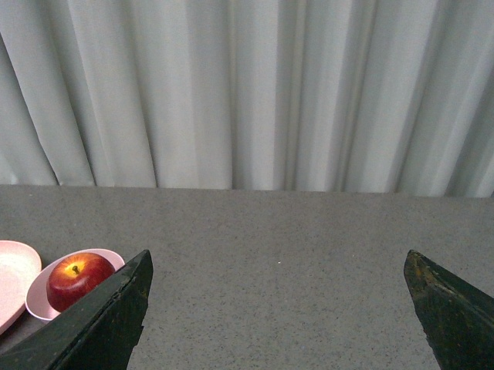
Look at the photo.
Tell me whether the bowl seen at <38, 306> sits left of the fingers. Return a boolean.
true
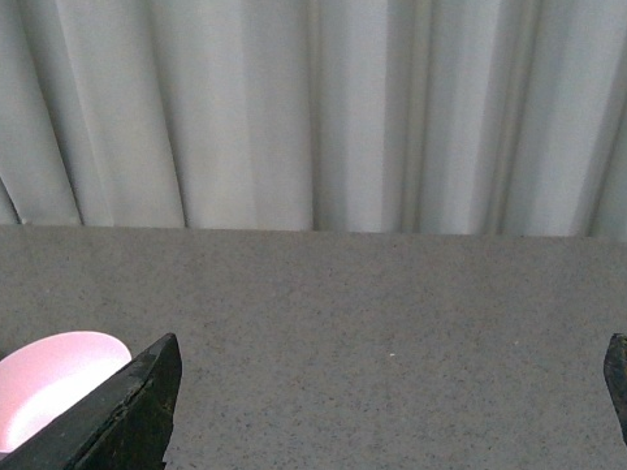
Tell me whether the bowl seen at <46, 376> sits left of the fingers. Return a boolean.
true
